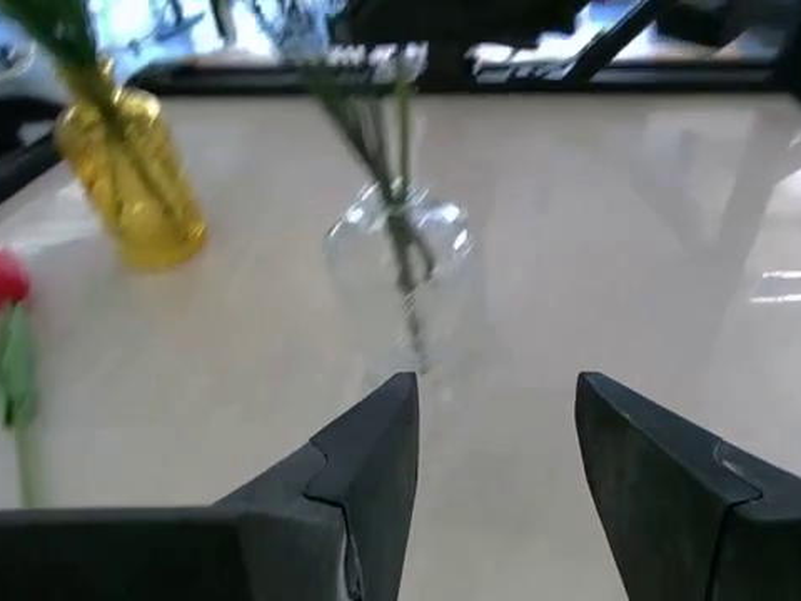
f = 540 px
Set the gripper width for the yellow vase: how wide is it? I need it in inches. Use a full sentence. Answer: The yellow vase measures 2.3 in across.
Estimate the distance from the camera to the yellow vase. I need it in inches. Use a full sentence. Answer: The distance between the lens and the yellow vase is 12.8 in.
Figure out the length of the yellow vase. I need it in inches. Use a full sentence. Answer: The object referred to as the yellow vase is roughly 5.1 in long.
